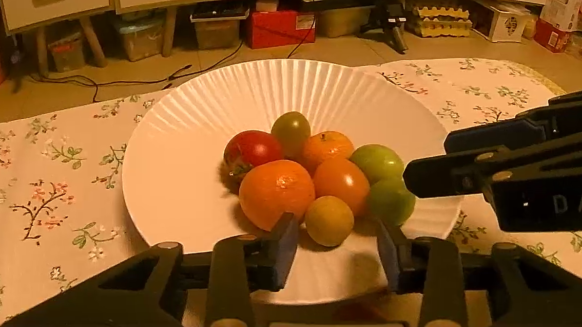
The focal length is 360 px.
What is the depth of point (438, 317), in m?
0.06
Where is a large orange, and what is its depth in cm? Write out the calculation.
Position in the image: (276, 192)
Edges: (240, 207), (311, 180)
Apparent size = sqrt((311 - 240)^2 + (207 - 180)^2) = 76 px
Actual size ≈ 4.1 cm
Depth = focal length * actual size / apparent size = 360 * 4.1 / 76 = 19.4 cm
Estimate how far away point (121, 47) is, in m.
1.03
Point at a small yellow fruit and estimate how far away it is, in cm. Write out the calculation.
Position in the image: (329, 219)
Edges: (310, 204), (347, 238)
Apparent size = sqrt((347 - 310)^2 + (238 - 204)^2) = 50 px
Actual size ≈ 2.6 cm
Depth = focal length * actual size / apparent size = 360 * 2.6 / 50 = 18.7 cm
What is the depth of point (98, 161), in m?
0.24
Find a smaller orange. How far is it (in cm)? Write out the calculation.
Position in the image: (329, 147)
Edges: (305, 155), (350, 140)
Apparent size = sqrt((350 - 305)^2 + (155 - 140)^2) = 47 px
Actual size ≈ 3.1 cm
Depth = focal length * actual size / apparent size = 360 * 3.1 / 47 = 23.7 cm
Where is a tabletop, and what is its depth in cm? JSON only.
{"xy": [45, 176], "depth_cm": 21.3}
